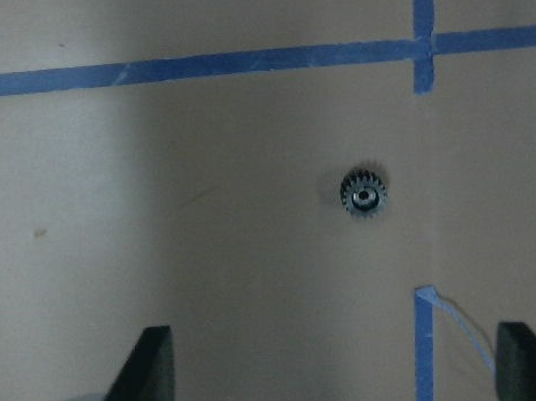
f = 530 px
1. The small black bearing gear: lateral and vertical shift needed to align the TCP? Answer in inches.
Right 0.9 inches, up 0.8 inches.
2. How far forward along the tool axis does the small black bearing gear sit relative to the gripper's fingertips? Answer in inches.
Approximately 4.2 inches.
